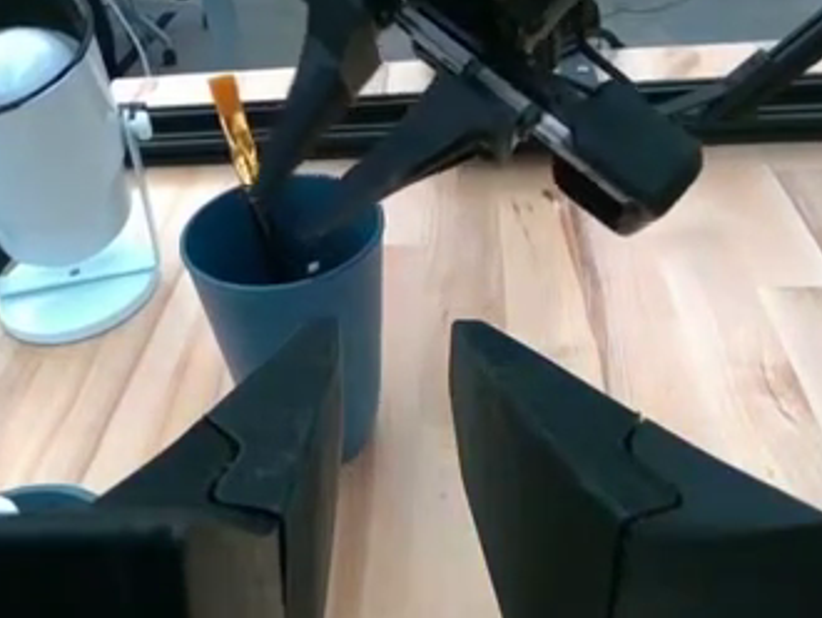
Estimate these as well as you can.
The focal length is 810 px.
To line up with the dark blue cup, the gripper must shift left.
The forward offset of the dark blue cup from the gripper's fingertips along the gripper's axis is 18.5 cm.
